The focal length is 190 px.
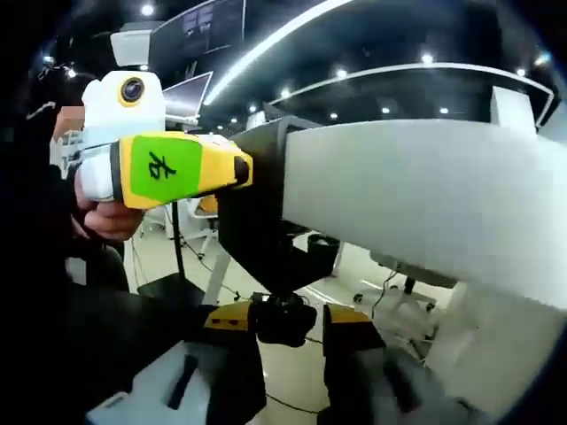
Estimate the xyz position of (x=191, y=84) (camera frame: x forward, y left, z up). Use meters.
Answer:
(0.586, 0.435, 0.557)

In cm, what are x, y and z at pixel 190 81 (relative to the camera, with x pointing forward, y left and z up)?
(59.0, 44.8, 58.1)

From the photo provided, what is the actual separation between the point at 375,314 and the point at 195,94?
1478mm

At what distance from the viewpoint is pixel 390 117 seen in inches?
150.15

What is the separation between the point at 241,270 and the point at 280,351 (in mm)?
807

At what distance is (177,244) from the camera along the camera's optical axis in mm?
817

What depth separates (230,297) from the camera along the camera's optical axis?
1037 mm

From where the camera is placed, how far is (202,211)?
1.475 m

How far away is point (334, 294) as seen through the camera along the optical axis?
1175 mm

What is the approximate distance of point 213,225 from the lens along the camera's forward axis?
5.787 ft

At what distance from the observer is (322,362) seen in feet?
2.031

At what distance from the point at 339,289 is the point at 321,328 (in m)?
0.428

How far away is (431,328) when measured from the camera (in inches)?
28.58
